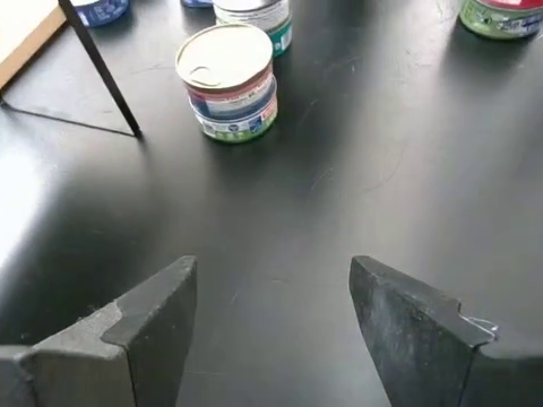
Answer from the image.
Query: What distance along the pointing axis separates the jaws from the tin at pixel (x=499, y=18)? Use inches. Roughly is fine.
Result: 12 inches.
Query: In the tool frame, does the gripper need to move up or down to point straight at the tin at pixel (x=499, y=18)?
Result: Up.
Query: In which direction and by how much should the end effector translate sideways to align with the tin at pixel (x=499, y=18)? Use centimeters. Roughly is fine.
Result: 25 centimeters right.
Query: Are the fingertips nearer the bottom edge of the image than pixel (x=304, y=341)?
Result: No.
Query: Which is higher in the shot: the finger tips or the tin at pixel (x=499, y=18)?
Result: The tin at pixel (x=499, y=18).
